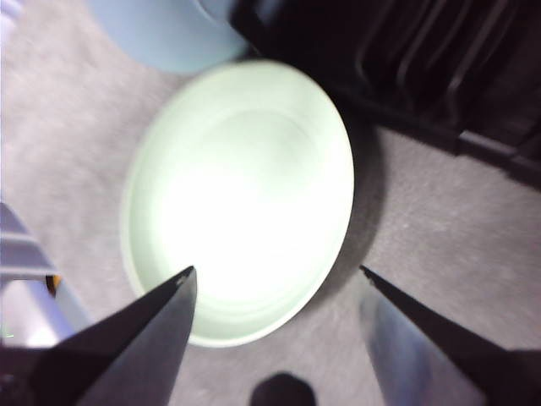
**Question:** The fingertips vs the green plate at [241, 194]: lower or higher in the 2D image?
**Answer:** lower

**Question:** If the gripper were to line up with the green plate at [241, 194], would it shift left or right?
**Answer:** left

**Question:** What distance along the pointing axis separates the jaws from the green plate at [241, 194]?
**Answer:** about 6.4 in

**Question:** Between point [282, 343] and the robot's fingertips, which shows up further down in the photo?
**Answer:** point [282, 343]

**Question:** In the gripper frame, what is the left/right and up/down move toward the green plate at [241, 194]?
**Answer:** left by 1.1 in / down by 1.2 in

